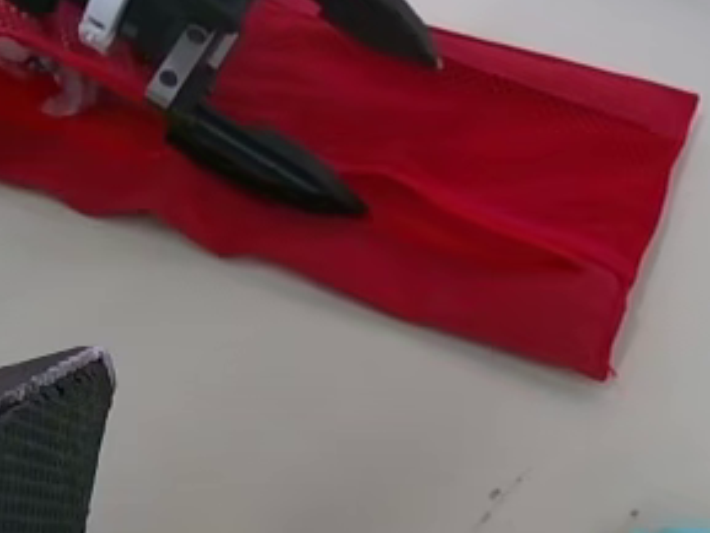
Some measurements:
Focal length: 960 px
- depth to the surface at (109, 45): 0.340 m.
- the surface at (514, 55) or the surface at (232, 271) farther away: The surface at (514, 55).
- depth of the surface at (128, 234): 0.333 m.
